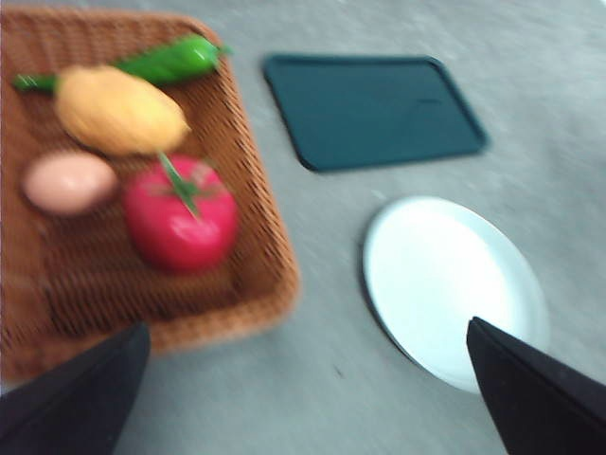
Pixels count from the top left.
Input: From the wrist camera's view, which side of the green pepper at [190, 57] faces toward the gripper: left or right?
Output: right
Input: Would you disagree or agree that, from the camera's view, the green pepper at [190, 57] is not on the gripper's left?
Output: disagree
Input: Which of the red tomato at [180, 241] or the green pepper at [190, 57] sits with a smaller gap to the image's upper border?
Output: the green pepper
